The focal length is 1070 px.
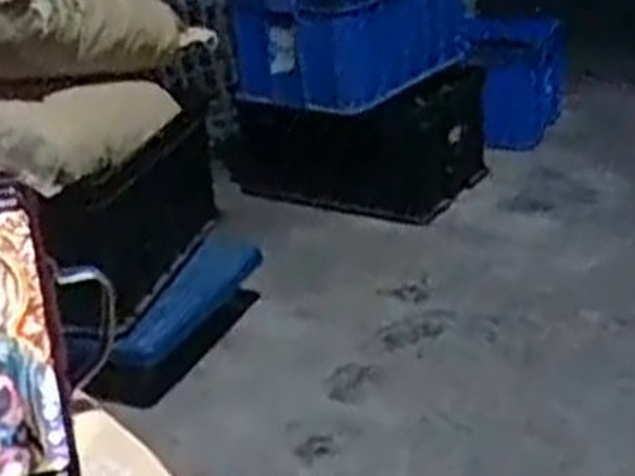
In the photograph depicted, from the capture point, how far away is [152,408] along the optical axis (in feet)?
5.855

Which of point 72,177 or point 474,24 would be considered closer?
point 72,177

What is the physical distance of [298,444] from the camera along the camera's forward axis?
1.751m

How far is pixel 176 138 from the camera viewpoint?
1.823 metres

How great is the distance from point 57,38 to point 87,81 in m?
0.108

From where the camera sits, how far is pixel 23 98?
5.308 ft

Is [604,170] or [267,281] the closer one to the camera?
[267,281]

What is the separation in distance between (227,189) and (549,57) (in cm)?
73.2

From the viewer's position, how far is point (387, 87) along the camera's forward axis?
2.064 metres

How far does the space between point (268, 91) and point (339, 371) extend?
61.7cm

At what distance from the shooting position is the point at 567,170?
2474 millimetres

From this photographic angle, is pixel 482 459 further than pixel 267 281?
No

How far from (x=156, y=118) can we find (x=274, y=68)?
1.230ft

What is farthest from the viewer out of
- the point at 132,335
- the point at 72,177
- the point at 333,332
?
the point at 333,332

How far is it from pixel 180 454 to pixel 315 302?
0.417 metres

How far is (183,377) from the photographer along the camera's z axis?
183.5 cm

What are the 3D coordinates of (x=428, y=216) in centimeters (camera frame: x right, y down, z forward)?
(24.0, -4.8, 231.0)

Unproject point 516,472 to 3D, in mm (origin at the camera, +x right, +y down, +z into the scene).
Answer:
(324, 381, 1765)

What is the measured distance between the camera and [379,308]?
2.039m

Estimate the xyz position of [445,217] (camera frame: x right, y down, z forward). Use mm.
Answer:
(276, -45, 2301)

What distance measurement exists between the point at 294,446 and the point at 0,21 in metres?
0.807

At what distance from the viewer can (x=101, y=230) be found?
169.7 cm

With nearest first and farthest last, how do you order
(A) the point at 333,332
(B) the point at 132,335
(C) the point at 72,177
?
(C) the point at 72,177, (B) the point at 132,335, (A) the point at 333,332
